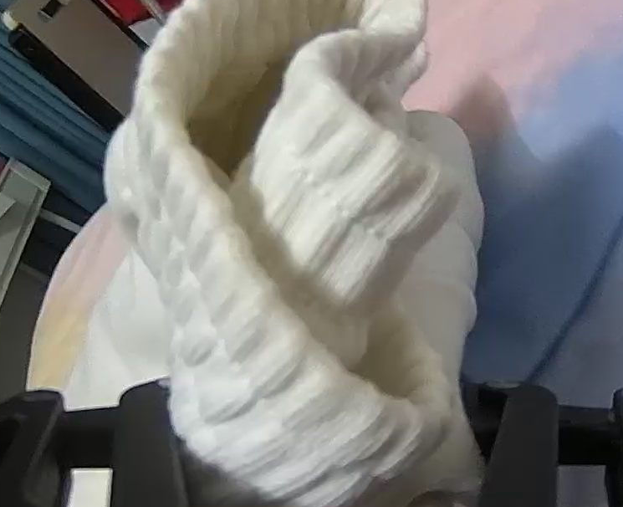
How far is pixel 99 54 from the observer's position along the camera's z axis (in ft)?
3.840

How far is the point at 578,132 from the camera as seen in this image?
24.9cm

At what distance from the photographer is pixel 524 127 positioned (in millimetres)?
279

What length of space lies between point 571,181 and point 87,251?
0.584 m

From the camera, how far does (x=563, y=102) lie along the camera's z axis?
10.46 inches

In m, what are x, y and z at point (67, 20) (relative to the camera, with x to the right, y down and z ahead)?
(-0.504, -0.468, 1.139)

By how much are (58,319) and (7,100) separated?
1524mm

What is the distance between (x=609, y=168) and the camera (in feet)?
0.747

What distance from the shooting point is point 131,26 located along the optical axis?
141.1 cm

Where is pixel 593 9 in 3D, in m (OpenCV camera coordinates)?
(0.143, -0.122, 0.275)

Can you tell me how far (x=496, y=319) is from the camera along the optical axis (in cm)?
24.1

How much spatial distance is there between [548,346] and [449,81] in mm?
188

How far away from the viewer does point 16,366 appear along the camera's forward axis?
1.947 m

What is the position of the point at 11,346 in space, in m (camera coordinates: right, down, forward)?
(-1.042, 0.335, 1.971)

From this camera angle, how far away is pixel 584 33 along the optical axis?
27.3 centimetres
